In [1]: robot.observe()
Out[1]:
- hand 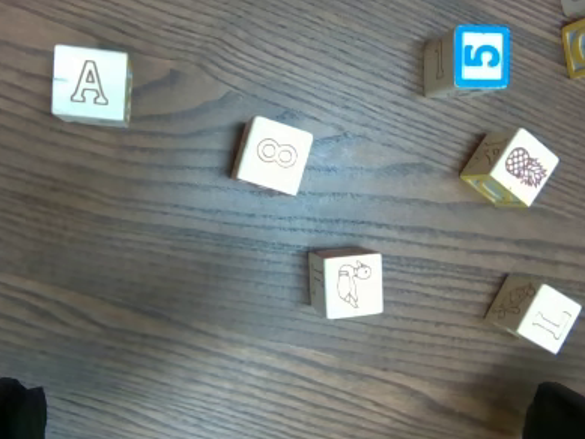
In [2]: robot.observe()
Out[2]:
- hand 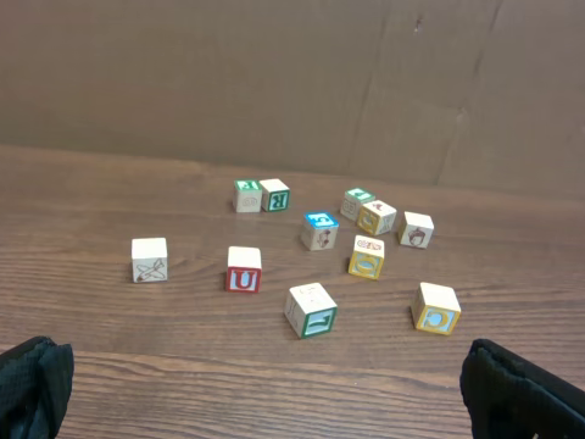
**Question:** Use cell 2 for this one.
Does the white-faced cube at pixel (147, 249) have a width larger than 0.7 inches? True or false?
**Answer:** True

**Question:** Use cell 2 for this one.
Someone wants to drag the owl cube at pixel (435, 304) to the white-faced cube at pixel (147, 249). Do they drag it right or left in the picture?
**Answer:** left

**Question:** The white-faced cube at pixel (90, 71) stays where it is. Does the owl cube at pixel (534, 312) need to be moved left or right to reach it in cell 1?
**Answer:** left

